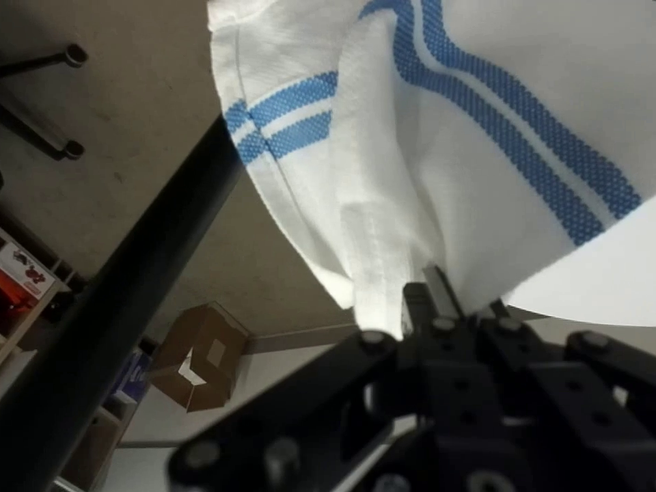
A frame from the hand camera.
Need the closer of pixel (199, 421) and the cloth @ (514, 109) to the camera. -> The cloth @ (514, 109).
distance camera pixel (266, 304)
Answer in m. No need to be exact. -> 2.4 meters.
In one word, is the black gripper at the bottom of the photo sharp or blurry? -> Blurry
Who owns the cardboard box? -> Can't tell from the photo.
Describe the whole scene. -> A black gripper at the bottom holds part of a white fabric with blue stripes, next to a white surface. A thick black bar crosses the left side of the view. Beyond it are a plain floor, a cardboard box, shelves with various items and what look like the wheeled legs of a chair.
